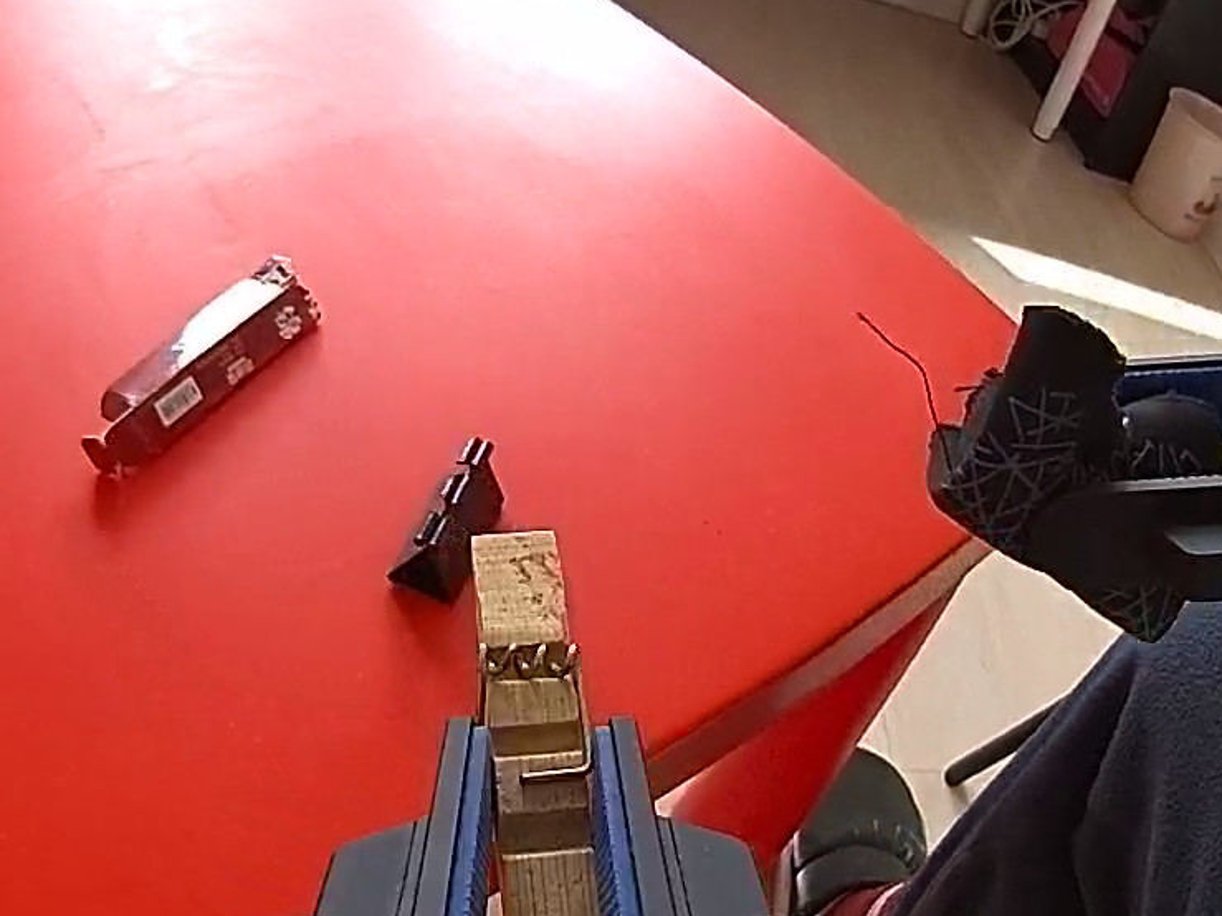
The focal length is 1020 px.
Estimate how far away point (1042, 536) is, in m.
0.147
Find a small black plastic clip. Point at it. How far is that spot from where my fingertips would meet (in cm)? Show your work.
Where the fingertips would meet: pixel (540, 773), depth ≈ 13.1 cm
Small black plastic clip: pixel (468, 501), depth ≈ 27.4 cm
Ahead = object depth - fingertip depth = 27.4 - 13.1 = 14.3 cm
Right of the fingertips ≈ -2.0 cm
Down from the fingertips ≈ -3.7 cm
Straight-line distance = sqrt(ahead^2 + right^2 + down^2) = sqrt(14.3^2 + (-2.0)^2 + (-3.7)^2) = 14.9 cm
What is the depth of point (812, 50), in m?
1.699
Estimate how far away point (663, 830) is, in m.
0.099
